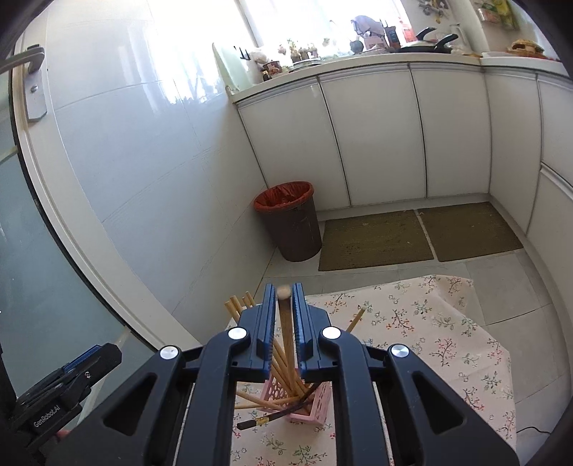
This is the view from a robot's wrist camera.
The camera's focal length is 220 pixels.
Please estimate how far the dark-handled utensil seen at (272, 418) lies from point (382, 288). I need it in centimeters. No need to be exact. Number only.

33

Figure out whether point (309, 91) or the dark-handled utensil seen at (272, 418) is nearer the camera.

dark-handled utensil seen at (272, 418)

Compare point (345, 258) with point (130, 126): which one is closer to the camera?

point (130, 126)

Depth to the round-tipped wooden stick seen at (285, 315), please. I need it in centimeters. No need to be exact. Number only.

13

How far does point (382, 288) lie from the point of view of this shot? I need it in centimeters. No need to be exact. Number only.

41

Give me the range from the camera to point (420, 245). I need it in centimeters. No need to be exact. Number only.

82

